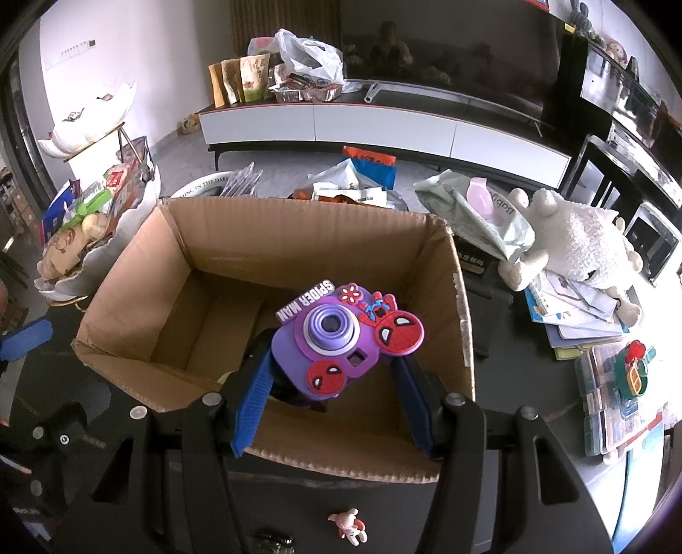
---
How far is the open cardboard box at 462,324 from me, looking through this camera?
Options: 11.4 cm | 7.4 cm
11.4 cm
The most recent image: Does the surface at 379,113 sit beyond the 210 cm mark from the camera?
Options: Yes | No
No
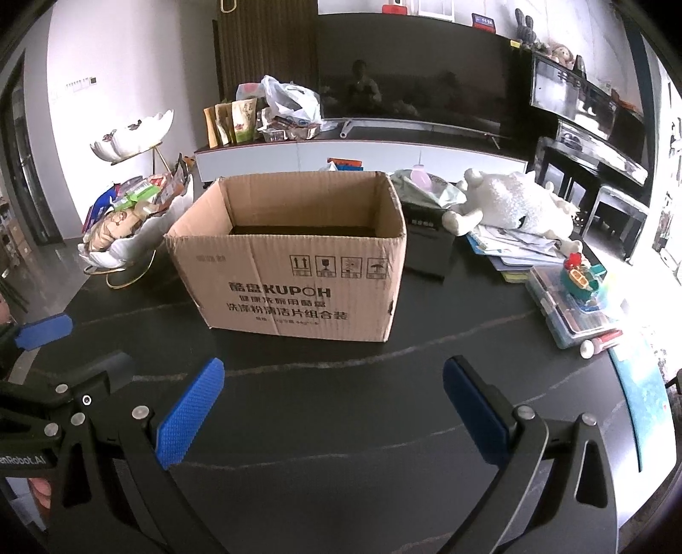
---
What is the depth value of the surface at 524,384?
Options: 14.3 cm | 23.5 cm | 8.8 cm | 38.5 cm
23.5 cm
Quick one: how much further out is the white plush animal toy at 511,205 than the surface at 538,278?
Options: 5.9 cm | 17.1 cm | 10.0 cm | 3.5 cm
5.9 cm
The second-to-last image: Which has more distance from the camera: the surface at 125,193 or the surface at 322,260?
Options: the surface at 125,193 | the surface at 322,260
the surface at 125,193
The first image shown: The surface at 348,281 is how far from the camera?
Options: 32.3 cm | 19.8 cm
19.8 cm
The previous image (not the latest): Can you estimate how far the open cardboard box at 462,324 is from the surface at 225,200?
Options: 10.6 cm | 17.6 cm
17.6 cm
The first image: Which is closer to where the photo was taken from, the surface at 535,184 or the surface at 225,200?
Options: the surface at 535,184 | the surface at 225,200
the surface at 225,200
